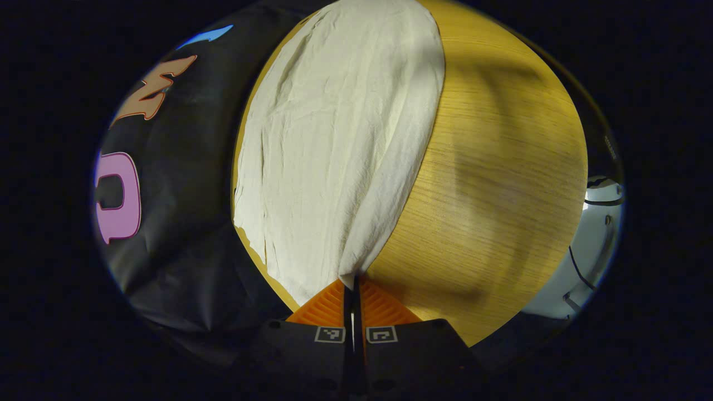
From the camera's viewpoint, is the trousers located at column 334, row 139 closer in than the wooden bench located at column 501, row 184?
Answer: No
Can you tell how far the surface at column 217, row 283 is from the camera? Answer in a sentence.
Answer: The camera is separated from the surface at column 217, row 283 by 18.3 inches.
Along the camera's optical axis, how much farther is the surface at column 350, row 177 than the surface at column 371, row 319? Answer in a sentence.
Answer: Relative to the surface at column 371, row 319, the surface at column 350, row 177 is further back by 1.8 inches.
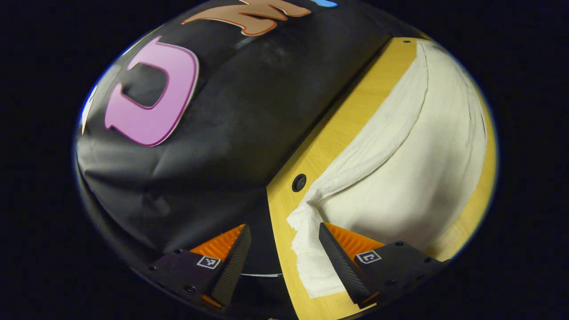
From the camera's viewpoint, is the pale trousers located at column 400, row 178 closer in than the surface at column 380, row 167?
Answer: Yes
Can you tell how far the surface at column 202, row 153 is from the camera? Answer in a sentence.
Answer: The camera is separated from the surface at column 202, row 153 by 14.0 inches.
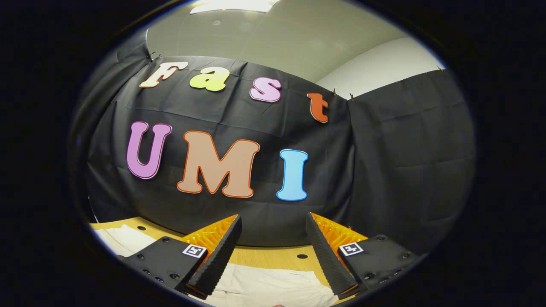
From the camera's viewpoint, is the surface at column 341, row 94 closer in than the surface at column 387, row 140?
Answer: No
Can you tell how far the surface at column 272, row 133 is from the camera? Answer in a sentence.
Answer: The camera is separated from the surface at column 272, row 133 by 25.8 inches.
